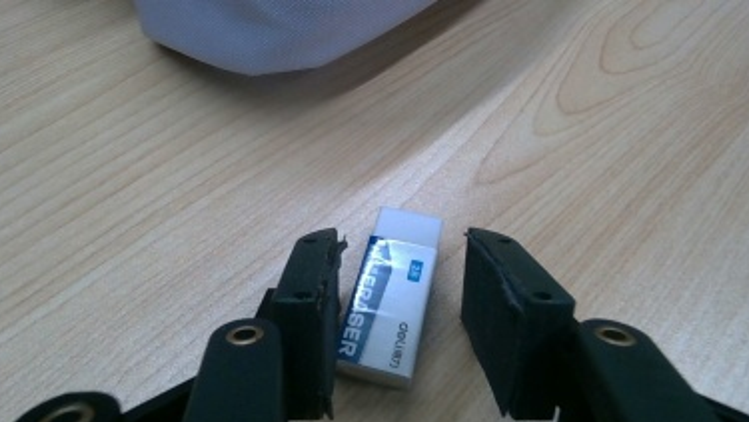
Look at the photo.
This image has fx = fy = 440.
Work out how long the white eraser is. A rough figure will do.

45 mm.

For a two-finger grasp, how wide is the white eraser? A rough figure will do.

18 mm.

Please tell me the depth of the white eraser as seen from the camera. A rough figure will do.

105 mm.

